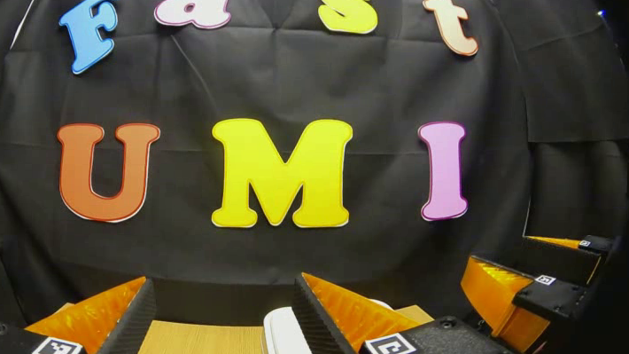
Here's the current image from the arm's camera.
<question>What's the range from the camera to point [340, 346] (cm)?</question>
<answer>8.1 centimeters</answer>
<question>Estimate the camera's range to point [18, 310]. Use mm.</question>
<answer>381 millimeters</answer>
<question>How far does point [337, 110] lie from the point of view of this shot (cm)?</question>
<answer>69.4 centimeters</answer>
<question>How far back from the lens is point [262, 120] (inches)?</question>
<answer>25.2 inches</answer>
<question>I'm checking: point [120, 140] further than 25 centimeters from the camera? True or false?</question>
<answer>true</answer>
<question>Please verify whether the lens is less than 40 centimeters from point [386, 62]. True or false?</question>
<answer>false</answer>
